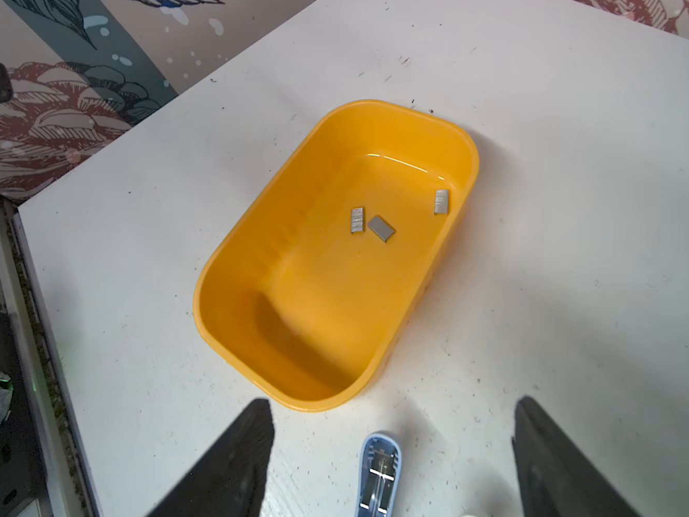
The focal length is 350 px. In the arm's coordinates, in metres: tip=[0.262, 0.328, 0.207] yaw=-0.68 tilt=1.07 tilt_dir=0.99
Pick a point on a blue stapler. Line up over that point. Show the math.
Blue stapler: pixel (379, 485)
Where the gripper would land: (437, 446)
Gap right in the image ≈ -0.038 m
Gap up in the image ≈ -0.020 m
Image right, in the arm's axes = (cos(yaw), sin(yaw)) = (cos(-0.68), sin(-0.68)) = (0.778, -0.629)
Image up, in the arm's axes = (-sin(yaw), cos(yaw)) = (0.629, 0.778)
Move = gap right × image right + gap up × image up = -0.038 × (0.778, -0.629) + (-0.020) × (0.629, 0.778) = (-0.042, 0.008) m
Goal = tip + move = (0.262, 0.328) + (-0.042, 0.008) = (0.220, 0.336) m
Length of the move = √((-0.042)² + 0.008²) = 0.043 m
Lined up already (within 0.02 m)? 0.043 ≥ 0.02, so no
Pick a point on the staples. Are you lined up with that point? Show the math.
Staples: pixel (381, 229)
Where the gripper would land: (437, 446)
Gap right in the image ≈ -0.040 m
Gap up in the image ≈ 0.171 m
Image right, in the arm's axes = (cos(yaw), sin(yaw)) = (cos(-0.68), sin(-0.68)) = (0.778, -0.629)
Image up, in the arm's axes = (-sin(yaw), cos(yaw)) = (0.629, 0.778)
Move = gap right × image right + gap up × image up = -0.040 × (0.778, -0.629) + 0.171 × (0.629, 0.778) = (0.076, 0.158) m
Goal = tip + move = (0.262, 0.328) + (0.076, 0.158) = (0.338, 0.486) m
Length of the move = √(0.076² + 0.158²) = 0.175 m
Lined up (within 0.02 m)? 0.175 ≥ 0.02, so no
